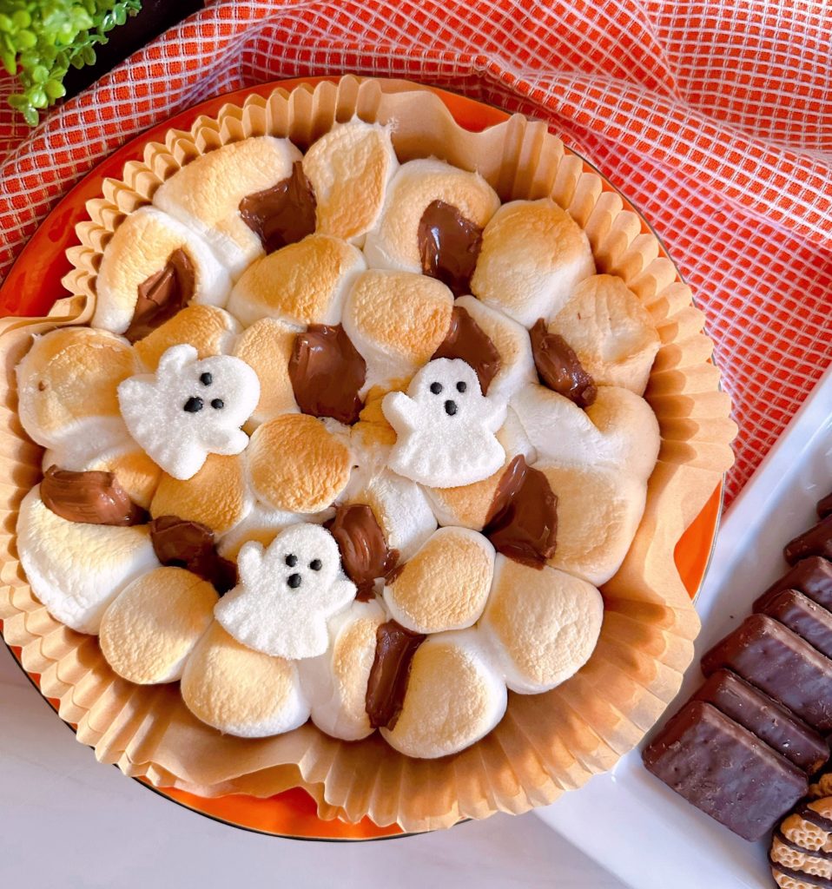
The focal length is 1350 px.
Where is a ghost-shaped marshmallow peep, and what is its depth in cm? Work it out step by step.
Pixel: (287, 593)
Edges: (248, 646), (330, 534)
Size in pixels = sqrt((330 - 248)^2 + (646 - 534)^2) = 139 px
Real size: about 3.7 cm
Depth = focal length * real size / size in pixels = 1350 * 3.7 / 139 = 35.9 cm
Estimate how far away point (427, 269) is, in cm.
39.0
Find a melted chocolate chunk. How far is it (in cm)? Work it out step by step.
Pixel: (524, 516)
Edges: (519, 455), (527, 564)
Size in pixels = sqrt((527 - 519)^2 + (564 - 455)^2) = 109 px
Real size: about 3.0 cm
Depth = focal length * real size / size in pixels = 1350 * 3.0 / 109 = 37.2 cm
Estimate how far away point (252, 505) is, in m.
0.372
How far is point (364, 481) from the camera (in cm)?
37.2
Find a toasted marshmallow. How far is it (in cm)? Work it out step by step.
Pixel: (79, 562)
Edges: (16, 533), (127, 583)
Size in pixels = sqrt((127 - 16)^2 + (583 - 533)^2) = 122 px
Real size: about 3.3 cm
Depth = focal length * real size / size in pixels = 1350 * 3.3 / 122 = 36.5 cm
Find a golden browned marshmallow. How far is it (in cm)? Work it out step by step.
Pixel: (224, 194)
Edges: (197, 232), (272, 138)
Size in pixels = sqrt((272 - 197)^2 + (232 - 138)^2) = 120 px
Real size: about 3.4 cm
Depth = focal length * real size / size in pixels = 1350 * 3.4 / 120 = 38.2 cm
